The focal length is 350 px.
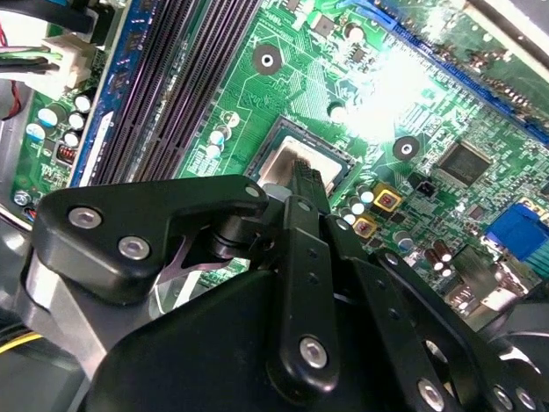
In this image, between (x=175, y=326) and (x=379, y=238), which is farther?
(x=379, y=238)

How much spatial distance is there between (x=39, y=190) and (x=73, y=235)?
5.32 inches

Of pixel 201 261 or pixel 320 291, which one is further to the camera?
pixel 201 261

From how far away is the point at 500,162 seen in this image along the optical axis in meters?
0.166

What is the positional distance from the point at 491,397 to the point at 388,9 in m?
0.116

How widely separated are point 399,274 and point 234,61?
10.5 cm

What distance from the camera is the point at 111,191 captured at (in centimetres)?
8.1

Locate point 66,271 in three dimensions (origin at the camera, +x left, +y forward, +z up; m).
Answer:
(0.041, 0.067, -0.013)

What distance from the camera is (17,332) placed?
231 mm

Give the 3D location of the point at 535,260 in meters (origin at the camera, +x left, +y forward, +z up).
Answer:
(-0.121, 0.160, -0.025)

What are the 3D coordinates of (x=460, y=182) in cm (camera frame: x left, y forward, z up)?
(-9.2, 17.0, 1.2)

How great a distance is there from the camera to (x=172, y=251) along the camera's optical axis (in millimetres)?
98

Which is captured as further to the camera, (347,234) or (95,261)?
(347,234)

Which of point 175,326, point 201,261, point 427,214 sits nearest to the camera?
point 175,326

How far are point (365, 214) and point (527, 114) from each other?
3.08 inches

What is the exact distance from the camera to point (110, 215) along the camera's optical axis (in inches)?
2.94

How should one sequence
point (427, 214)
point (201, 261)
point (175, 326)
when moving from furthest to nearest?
point (427, 214)
point (201, 261)
point (175, 326)

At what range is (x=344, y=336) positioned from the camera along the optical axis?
3.18 inches

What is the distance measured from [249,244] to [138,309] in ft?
0.153

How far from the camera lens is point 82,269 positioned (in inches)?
2.60

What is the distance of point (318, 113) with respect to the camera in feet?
0.506

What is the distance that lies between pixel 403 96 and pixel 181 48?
9.6cm

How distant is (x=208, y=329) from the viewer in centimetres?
6.5
